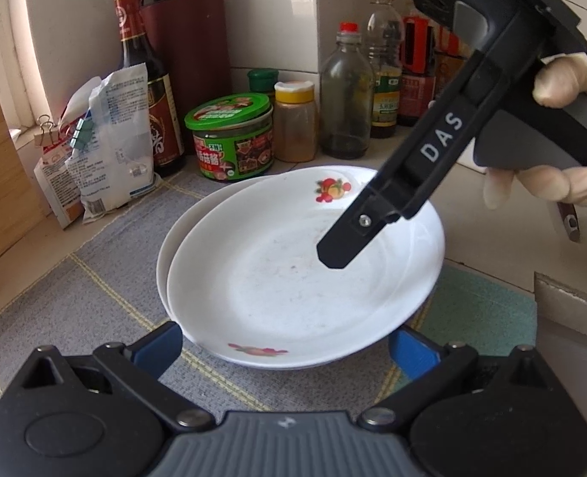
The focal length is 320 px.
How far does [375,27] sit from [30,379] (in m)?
0.48

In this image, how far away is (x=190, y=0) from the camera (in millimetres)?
306

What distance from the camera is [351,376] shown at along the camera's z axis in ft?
0.61

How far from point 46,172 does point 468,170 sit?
1.763 ft

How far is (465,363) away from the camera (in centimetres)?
8.0

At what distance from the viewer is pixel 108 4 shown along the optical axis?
11.86 inches

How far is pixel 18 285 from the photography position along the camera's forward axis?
9.81 inches

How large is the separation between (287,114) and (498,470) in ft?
1.25

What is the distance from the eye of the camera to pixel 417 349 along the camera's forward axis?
108mm

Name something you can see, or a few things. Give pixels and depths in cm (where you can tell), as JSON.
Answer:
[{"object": "grey checked mat", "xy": [90, 278], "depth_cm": 25.6}, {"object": "green-lidded jar", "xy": [232, 138], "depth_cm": 33.2}, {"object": "yellow-capped spice jar", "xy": [295, 120], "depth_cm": 37.0}, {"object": "cardboard box", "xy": [583, 346]}]

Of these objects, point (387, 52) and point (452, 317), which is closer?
point (452, 317)

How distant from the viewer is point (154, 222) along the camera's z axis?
315 mm

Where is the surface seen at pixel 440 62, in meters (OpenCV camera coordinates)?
(0.305, -0.366, 0.536)

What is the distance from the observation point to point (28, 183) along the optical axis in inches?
9.21

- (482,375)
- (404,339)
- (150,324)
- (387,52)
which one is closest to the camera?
(482,375)

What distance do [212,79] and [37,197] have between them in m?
0.28

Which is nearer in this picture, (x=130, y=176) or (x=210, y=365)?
(x=210, y=365)

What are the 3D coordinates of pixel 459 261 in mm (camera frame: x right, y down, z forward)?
(146, 19, 253)
